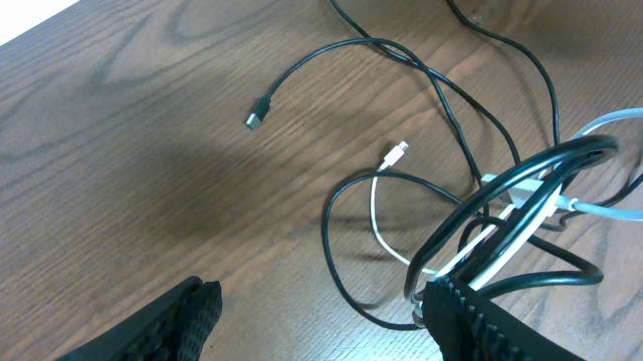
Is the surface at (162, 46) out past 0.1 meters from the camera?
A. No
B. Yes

B

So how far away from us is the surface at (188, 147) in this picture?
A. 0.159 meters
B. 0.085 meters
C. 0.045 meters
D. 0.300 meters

D

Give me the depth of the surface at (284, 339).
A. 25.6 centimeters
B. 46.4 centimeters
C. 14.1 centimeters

A

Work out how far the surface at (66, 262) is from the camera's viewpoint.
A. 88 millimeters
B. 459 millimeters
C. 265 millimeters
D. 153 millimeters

C

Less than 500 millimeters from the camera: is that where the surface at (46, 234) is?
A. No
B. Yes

B

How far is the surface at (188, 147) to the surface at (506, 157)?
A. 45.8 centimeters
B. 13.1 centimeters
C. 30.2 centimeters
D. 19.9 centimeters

C

